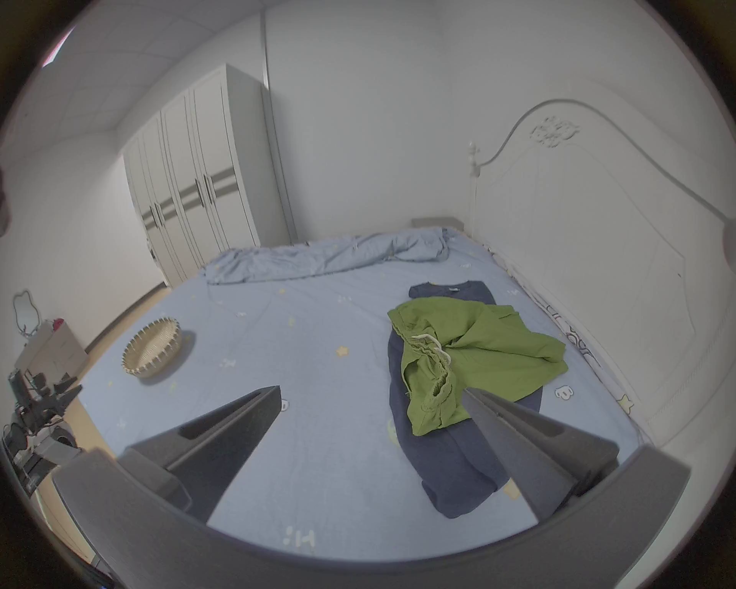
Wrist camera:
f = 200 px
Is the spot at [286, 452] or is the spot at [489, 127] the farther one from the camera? Probably the spot at [489, 127].
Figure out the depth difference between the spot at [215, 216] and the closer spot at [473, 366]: That's about 0.922 metres.
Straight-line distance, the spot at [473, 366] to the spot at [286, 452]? Somewhere around 0.403 metres.
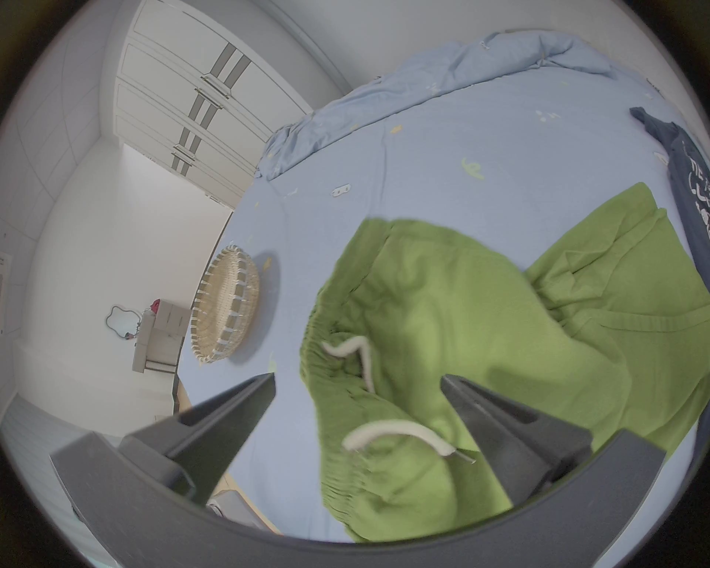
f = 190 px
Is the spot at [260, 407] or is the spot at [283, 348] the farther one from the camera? Probably the spot at [283, 348].
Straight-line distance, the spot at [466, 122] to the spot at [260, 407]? Somewhere around 0.456 metres.
